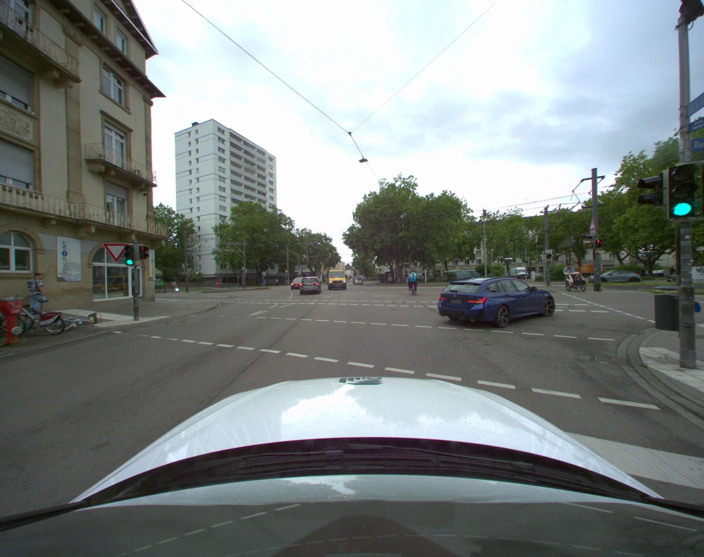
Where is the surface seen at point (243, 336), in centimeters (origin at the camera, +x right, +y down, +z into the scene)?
(-311, 161, 718)

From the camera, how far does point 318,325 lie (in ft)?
27.7

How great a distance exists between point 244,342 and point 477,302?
245 inches

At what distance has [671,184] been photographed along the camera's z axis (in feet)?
13.6

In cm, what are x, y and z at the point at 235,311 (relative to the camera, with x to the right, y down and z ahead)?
(-634, 176, 1371)

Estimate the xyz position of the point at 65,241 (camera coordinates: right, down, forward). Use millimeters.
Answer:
(-14869, -1775, 13424)

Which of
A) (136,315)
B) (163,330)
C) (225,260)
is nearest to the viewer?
(163,330)

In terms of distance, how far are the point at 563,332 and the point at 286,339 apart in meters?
7.26

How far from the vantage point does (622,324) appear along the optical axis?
25.0ft

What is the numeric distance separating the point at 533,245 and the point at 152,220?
7166 cm

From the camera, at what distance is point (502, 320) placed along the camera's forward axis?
25.3ft

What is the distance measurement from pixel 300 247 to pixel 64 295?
5868 cm

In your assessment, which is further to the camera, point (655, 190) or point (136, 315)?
point (136, 315)

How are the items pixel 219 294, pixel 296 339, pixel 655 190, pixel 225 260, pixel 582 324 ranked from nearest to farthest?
pixel 655 190 < pixel 296 339 < pixel 582 324 < pixel 219 294 < pixel 225 260

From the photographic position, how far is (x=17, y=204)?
11396 millimetres

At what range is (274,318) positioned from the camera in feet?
33.8

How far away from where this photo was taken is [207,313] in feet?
43.6

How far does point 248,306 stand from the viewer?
15.8 meters

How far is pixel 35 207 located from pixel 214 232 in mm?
61695

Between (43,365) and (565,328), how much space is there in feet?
40.4

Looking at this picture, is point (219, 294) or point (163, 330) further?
point (219, 294)

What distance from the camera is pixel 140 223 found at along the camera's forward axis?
18420mm
